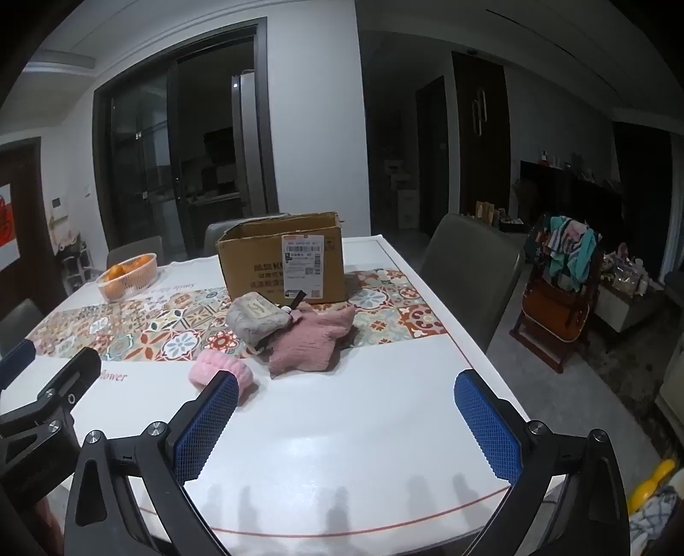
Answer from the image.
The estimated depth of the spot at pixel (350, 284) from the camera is 0.595 metres.
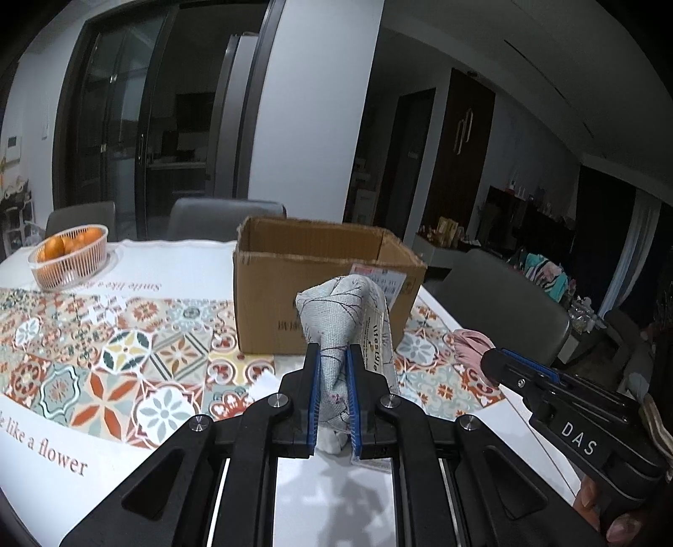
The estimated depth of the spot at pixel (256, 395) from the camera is 0.278 metres.
